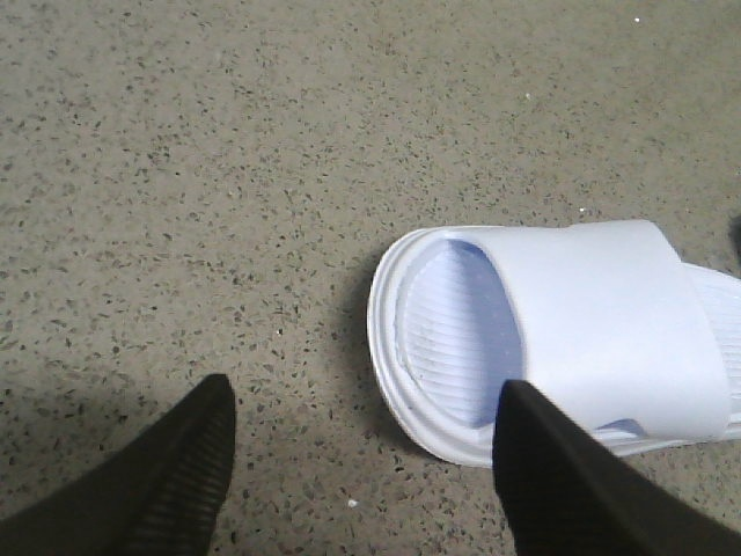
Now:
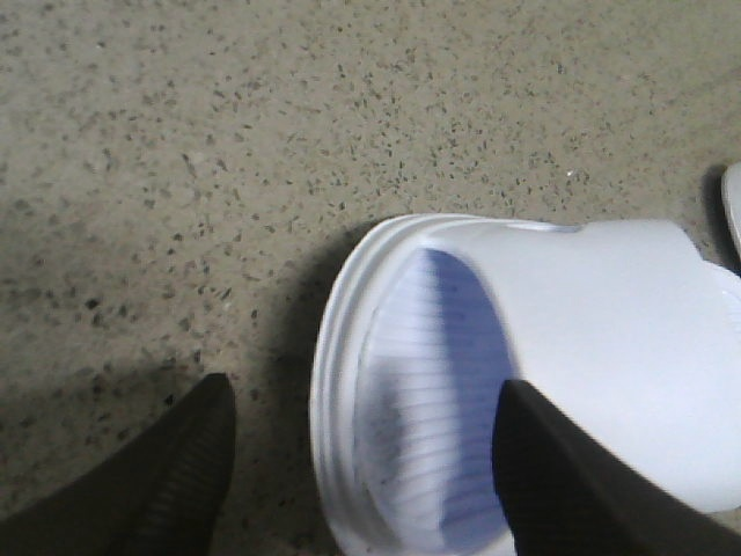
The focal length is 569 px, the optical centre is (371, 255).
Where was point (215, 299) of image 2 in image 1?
[307, 275]
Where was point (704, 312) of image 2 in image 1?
[673, 273]
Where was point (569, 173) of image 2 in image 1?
[580, 209]
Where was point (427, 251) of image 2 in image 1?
[449, 241]
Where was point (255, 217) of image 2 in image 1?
[331, 228]
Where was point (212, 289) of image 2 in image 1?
[304, 269]
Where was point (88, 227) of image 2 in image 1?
[230, 229]
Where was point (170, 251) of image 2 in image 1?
[278, 245]
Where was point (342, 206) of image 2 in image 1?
[392, 224]
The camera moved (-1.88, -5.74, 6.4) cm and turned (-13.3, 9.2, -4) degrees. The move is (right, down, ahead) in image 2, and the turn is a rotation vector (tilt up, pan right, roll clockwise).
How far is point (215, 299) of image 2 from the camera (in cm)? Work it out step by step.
Match in image 1: (307, 275)
Lens distortion: small
Corrected for the turn = (307, 275) rotated by (13.3, -9.2, 4) degrees = (213, 132)
Shift in y = 132 - 299 = -167 px
Pixels from centre = 132 - 255 = -123 px
Depth = (focal length · move down - pixels from centre · move ahead) / shift = (569 · (-5.74) - (-123) · 6.4) / (-167) = (-3266.06 - (-787.2)) / (-167) = -2478.86 / (-167) = 14.8 cm
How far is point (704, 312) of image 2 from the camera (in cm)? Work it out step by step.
Match in image 1: (673, 273)
Lens distortion: small
Corrected for the turn = (673, 273) rotated by (13.3, -9.2, 4) degrees = (570, 160)
Shift in y = 160 - 312 = -152 px
Pixels from centre = 160 - 255 = -95 px
Depth = (focal length · move down - pixels from centre · move ahead) / shift = (569 · (-5.74) - (-95) · 6.4) / (-152) = (-3266.06 - (-608)) / (-152) = -2658.06 / (-152) = 17.5 cm
